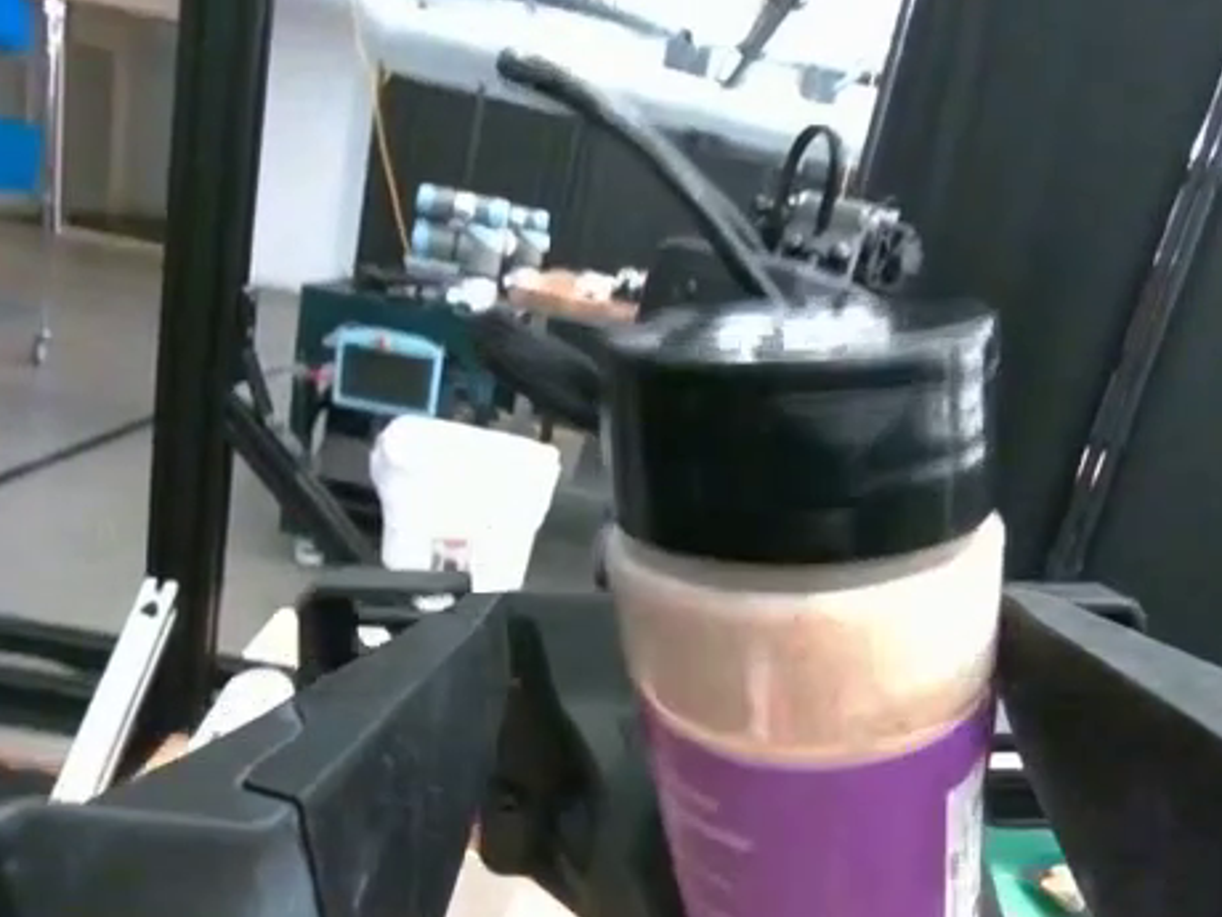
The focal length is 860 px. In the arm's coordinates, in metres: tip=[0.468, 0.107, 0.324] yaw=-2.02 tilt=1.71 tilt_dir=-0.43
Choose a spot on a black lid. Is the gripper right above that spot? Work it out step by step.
Black lid: pixel (803, 426)
Spot straight below the gripper: (690, 896)
Offset right in the image: about -0.003 m
Offset up in the image: about -0.025 m (measured parallel to the ground, though from here the point appears above the landing spot)
Image right, in the arm's axes = (cos(yaw), sin(yaw)) = (cos(-2.02), sin(-2.02)) = (-0.434, -0.901)
Image up, in the arm's axes = (-sin(yaw), cos(yaw)) = (0.901, -0.434)
Move = offset right * image right + offset up * image up = -0.003 * (-0.434, -0.901) + (-0.025) * (0.901, -0.434) = (-0.021, 0.014) m
Goal = tip + move = (0.468, 0.107) + (-0.021, 0.014) = (0.447, 0.121) m
Distance to move = sqrt((-0.021)^2 + 0.014^2) = 0.025 m
Lined up (within 0.02 m)? 0.025 >= 0.02, so no
